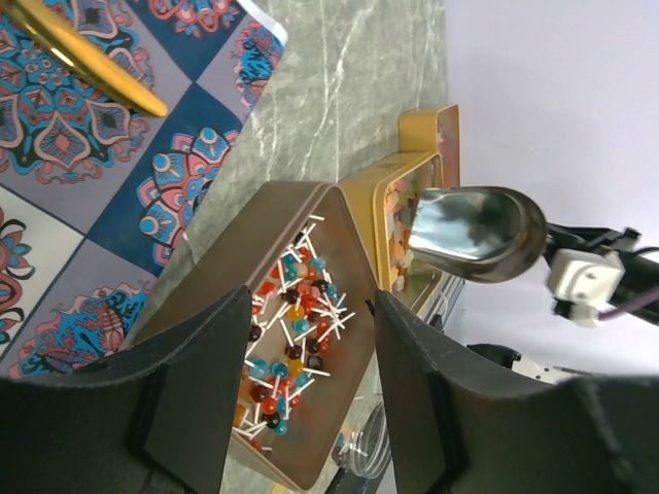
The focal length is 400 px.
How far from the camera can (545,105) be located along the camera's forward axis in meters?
0.677

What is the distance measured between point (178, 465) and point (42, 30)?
198mm

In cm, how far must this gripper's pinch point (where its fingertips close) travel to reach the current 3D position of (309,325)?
24.4

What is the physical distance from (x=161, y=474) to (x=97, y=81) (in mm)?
199

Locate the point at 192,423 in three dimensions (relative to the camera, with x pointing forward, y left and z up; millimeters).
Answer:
(88, 30, -38)

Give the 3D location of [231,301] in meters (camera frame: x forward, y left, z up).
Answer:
(0.123, 0.030, -0.016)

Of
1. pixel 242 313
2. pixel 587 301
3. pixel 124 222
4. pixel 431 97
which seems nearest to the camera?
pixel 242 313

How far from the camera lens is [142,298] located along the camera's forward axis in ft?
0.753

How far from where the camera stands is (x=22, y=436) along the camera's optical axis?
0.044 metres

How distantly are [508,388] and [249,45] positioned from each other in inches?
11.21

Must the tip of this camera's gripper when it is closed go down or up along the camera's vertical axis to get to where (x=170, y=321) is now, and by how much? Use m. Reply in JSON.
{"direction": "down", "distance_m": 0.025}

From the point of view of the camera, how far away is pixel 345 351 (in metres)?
0.403

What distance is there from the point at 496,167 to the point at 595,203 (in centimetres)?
18.1

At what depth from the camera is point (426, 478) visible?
7.5 centimetres

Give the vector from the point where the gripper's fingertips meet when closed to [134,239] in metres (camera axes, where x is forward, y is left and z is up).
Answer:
(0.077, 0.104, 0.024)

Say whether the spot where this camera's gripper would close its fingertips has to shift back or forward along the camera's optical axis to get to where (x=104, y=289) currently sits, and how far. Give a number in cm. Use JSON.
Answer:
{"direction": "forward", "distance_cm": 6.6}

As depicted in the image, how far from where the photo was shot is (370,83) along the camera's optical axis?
1.496ft

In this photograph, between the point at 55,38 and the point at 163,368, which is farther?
the point at 55,38

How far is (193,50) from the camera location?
249 millimetres

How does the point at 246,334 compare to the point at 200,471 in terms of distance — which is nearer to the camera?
the point at 200,471

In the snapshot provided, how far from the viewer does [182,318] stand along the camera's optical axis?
238 millimetres

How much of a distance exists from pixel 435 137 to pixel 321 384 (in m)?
0.334

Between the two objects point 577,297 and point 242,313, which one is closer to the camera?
point 242,313

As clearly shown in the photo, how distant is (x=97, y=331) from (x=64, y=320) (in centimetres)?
1.7

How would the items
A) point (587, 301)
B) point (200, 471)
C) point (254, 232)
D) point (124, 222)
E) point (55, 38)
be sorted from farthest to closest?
point (587, 301) → point (254, 232) → point (124, 222) → point (55, 38) → point (200, 471)

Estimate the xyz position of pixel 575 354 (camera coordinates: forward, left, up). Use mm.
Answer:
(888, -550, -234)

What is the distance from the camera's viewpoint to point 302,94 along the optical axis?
0.352 meters
